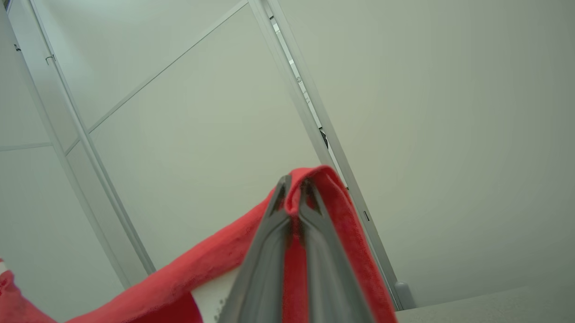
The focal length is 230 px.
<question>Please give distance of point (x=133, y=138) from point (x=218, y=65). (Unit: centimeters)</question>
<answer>47.0 cm</answer>
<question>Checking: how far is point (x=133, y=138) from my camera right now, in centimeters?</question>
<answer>90.2 cm</answer>
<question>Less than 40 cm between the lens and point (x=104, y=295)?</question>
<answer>nope</answer>
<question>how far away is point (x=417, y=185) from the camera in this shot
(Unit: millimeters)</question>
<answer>655 mm</answer>
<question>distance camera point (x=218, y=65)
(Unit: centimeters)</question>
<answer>74.4 cm</answer>
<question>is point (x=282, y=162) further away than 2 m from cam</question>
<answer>nope</answer>
